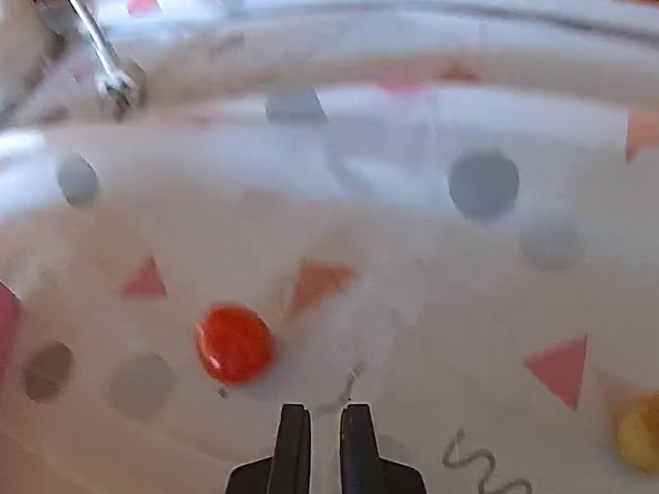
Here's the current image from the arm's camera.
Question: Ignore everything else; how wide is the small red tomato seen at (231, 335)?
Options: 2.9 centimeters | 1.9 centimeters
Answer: 2.9 centimeters

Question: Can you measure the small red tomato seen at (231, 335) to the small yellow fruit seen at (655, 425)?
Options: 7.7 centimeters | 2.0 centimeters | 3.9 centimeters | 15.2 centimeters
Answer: 15.2 centimeters

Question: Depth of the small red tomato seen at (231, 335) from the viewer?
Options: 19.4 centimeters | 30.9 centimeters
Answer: 19.4 centimeters

